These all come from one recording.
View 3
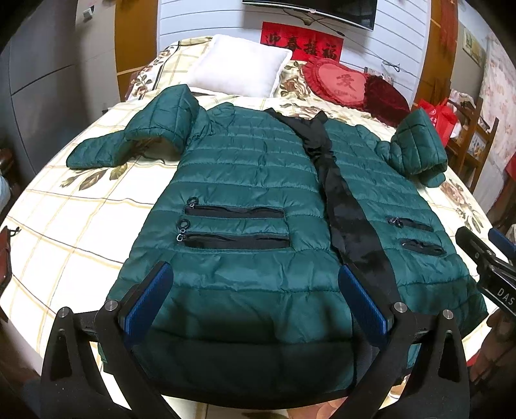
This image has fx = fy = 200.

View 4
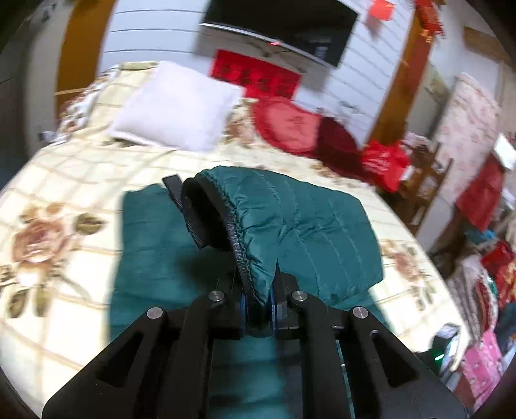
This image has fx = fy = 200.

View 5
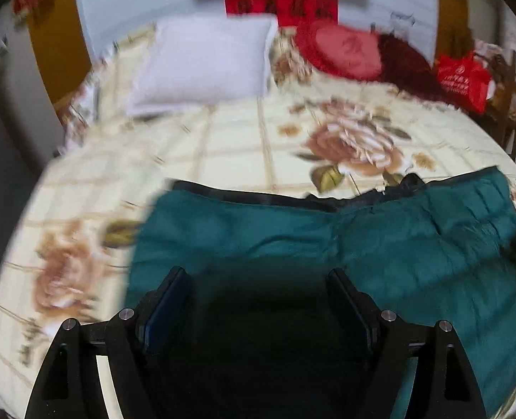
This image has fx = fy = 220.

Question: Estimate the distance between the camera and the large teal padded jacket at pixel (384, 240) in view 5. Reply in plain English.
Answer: 16.5 centimeters from the camera.

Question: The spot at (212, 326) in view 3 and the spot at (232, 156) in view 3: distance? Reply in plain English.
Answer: Around 24.0 centimeters, point to point.

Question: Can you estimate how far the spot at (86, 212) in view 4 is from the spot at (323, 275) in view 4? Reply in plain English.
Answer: Best guess: 41.1 centimeters.

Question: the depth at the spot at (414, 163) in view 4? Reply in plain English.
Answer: Looks like 101.0 centimeters.

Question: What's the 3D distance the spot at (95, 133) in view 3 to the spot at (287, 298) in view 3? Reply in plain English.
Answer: The distance is about 62.5 centimeters.

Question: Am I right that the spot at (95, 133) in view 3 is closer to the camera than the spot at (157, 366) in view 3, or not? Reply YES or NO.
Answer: NO

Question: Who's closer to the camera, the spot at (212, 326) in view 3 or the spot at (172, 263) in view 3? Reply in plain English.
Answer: Pretty sure it's the spot at (212, 326) in view 3.

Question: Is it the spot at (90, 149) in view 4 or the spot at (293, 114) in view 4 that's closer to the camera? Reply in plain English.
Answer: It's the spot at (90, 149) in view 4.

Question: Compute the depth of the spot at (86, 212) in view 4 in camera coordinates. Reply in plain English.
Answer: It's 28.3 centimeters away.

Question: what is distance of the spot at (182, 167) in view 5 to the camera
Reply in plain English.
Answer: I'd say 31.2 centimeters.

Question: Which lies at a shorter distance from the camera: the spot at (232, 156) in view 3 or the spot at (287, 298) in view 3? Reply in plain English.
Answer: I'd say the spot at (287, 298) in view 3.

